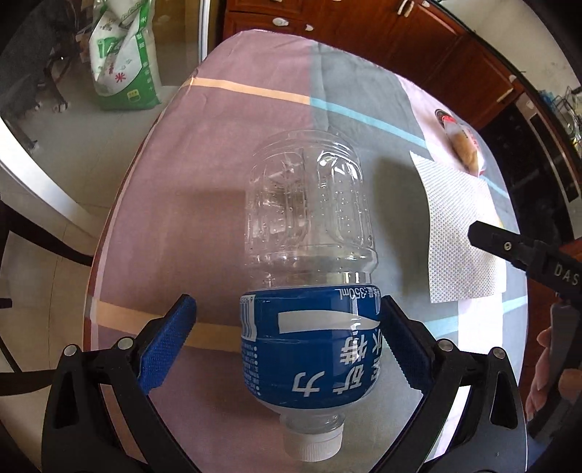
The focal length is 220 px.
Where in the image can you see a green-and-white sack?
(123, 58)

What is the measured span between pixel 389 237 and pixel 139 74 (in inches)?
37.24

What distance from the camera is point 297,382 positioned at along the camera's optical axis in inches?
2.74

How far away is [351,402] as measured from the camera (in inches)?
2.76

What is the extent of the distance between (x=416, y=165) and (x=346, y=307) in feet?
0.52

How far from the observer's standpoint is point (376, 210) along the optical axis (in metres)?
0.17

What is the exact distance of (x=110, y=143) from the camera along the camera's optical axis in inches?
24.96

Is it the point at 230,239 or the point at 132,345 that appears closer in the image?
the point at 132,345

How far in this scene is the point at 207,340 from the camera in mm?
113

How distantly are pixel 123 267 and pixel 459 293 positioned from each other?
0.810 ft

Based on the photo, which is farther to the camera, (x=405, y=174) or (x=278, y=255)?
(x=405, y=174)

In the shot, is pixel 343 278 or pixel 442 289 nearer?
pixel 343 278

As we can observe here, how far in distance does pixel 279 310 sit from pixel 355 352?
3.3 centimetres

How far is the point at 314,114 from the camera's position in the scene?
18.6 cm

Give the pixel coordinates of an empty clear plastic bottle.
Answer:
[309,291]

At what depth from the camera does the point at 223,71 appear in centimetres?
18.4

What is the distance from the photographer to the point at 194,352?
0.357 feet

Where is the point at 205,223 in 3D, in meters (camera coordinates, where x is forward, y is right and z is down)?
(0.134, -0.049, -0.008)

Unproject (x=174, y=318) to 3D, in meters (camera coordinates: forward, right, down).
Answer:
(0.085, -0.048, 0.035)
